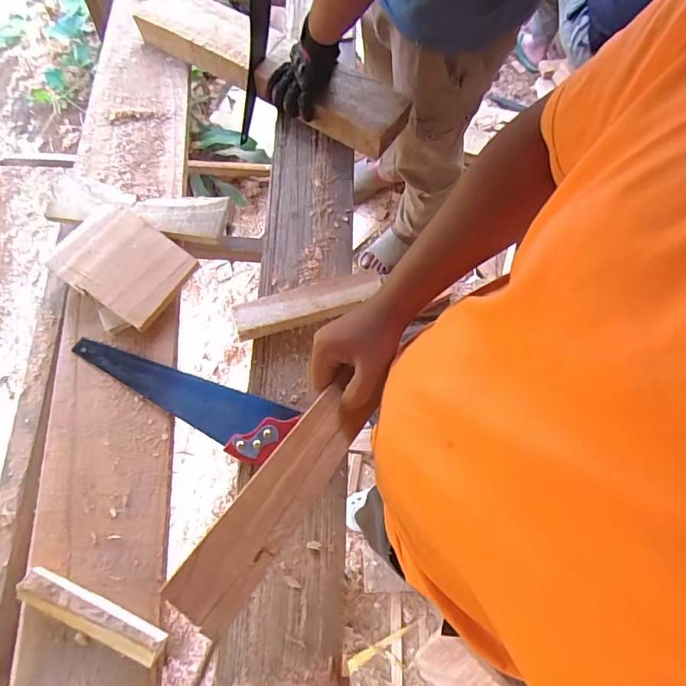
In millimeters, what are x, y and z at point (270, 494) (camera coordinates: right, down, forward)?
(-65, 135, 401)

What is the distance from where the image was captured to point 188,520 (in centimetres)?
131.6

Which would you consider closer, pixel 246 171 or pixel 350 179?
pixel 350 179

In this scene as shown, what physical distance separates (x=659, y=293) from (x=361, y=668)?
1.303 m

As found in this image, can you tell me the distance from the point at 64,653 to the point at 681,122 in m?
0.758

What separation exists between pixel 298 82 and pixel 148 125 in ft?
1.021

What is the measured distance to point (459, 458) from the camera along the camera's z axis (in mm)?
279

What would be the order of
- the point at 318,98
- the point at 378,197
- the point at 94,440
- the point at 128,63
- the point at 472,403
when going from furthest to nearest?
the point at 378,197
the point at 128,63
the point at 318,98
the point at 94,440
the point at 472,403

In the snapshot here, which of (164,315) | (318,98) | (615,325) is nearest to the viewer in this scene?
(615,325)

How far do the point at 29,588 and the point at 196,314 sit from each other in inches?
58.27

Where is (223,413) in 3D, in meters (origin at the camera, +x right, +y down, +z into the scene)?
(-0.175, 0.103, 0.658)

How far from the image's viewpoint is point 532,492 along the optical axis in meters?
0.211

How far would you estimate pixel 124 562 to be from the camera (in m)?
0.587

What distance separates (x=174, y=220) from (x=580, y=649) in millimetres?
770

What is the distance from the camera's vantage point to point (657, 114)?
206 millimetres

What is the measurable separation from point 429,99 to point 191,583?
0.880 metres

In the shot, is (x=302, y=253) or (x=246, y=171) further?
(x=246, y=171)

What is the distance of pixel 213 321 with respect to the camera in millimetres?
1756

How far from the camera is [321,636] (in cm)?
56.4

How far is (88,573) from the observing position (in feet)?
1.901

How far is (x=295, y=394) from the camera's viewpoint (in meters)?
0.677

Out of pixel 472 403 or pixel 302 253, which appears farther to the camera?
pixel 302 253

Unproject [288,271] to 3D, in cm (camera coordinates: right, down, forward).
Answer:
(-9.3, -12.1, 75.9)
